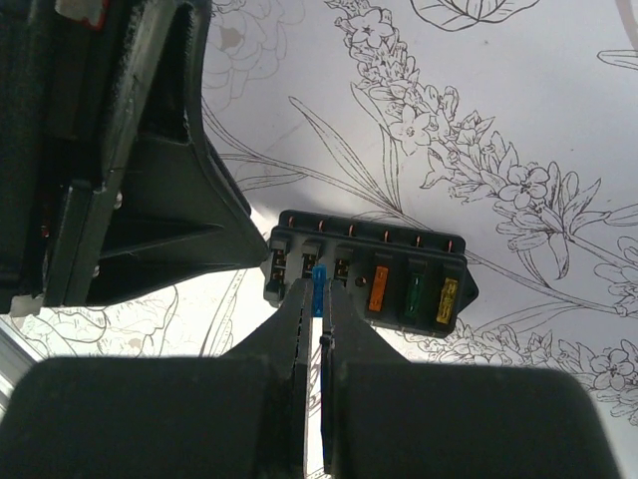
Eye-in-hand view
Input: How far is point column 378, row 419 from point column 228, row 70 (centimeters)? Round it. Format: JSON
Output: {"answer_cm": 21}
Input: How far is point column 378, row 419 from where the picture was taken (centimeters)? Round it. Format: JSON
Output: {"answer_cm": 3}
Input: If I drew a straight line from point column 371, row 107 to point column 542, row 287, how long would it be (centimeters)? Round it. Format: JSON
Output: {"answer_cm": 12}
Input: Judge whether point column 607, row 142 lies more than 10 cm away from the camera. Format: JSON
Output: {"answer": true}
